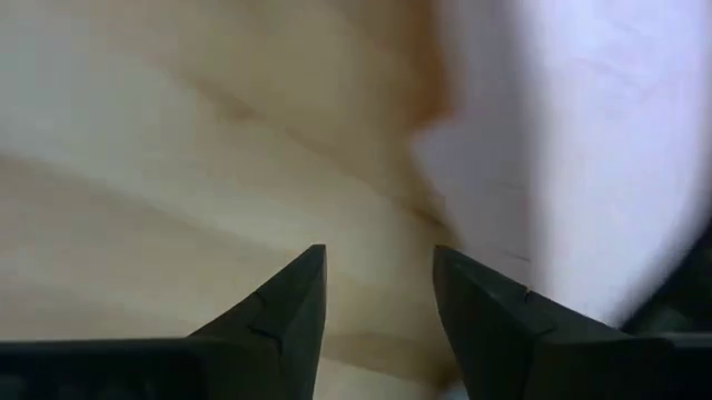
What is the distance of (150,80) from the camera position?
11.6 centimetres

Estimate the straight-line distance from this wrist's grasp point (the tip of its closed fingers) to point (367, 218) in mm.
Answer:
47

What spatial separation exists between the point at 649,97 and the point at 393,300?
164mm

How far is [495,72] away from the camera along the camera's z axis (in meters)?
0.15

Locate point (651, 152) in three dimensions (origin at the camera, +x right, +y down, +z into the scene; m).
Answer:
(0.159, -0.025, 0.193)

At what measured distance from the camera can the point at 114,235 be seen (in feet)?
0.42

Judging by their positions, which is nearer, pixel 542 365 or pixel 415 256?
pixel 542 365

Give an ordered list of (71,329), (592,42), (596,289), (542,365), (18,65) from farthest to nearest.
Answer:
(596,289)
(592,42)
(71,329)
(18,65)
(542,365)

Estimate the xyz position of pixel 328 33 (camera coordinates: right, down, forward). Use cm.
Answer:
(-1.0, -5.8, 12.8)

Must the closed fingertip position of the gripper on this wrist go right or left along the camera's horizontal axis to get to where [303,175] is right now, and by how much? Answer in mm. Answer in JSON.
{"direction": "left", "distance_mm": 31}

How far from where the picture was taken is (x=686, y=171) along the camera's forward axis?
0.671 feet

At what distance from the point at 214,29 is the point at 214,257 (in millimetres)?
81

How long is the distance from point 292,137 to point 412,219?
0.209 feet

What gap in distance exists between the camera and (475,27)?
143mm

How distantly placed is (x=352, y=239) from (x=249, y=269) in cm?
4.4

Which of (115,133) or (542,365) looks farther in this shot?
(115,133)

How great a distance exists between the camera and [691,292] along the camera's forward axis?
219 mm

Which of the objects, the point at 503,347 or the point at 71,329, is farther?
the point at 71,329

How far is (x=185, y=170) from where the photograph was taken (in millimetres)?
127

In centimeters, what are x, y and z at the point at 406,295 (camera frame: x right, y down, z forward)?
(2.4, 4.6, 17.3)

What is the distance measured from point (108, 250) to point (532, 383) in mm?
136

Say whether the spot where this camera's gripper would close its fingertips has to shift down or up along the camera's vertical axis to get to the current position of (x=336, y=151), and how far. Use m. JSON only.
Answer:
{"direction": "up", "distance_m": 0.037}

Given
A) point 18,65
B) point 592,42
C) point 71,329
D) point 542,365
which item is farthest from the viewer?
point 592,42

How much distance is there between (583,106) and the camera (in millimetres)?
171

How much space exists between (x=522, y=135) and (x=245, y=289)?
13.9cm

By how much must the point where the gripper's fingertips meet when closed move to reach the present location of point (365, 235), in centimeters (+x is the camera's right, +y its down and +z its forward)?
(-0.6, -0.3, 4.8)

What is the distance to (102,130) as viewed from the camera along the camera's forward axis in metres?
0.12
